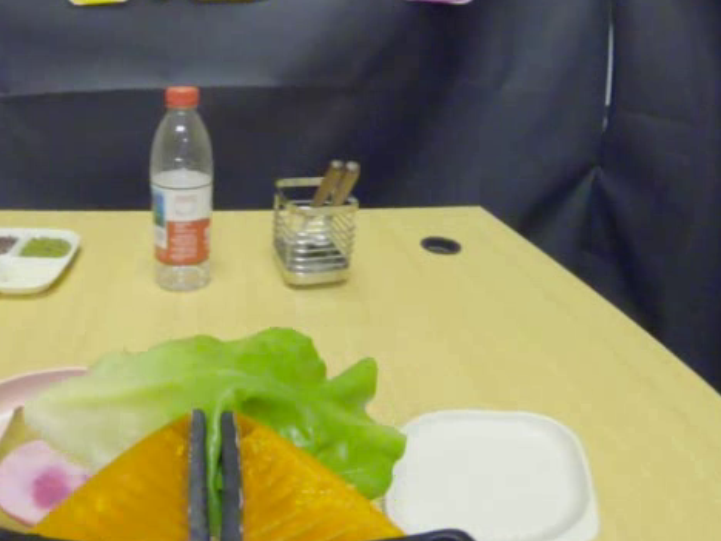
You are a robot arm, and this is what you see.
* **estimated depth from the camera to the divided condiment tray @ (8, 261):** 45.9cm
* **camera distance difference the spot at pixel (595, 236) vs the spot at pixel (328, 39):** 24.4cm
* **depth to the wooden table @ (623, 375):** 42.3cm
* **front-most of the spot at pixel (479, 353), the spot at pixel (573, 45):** The spot at pixel (479, 353)
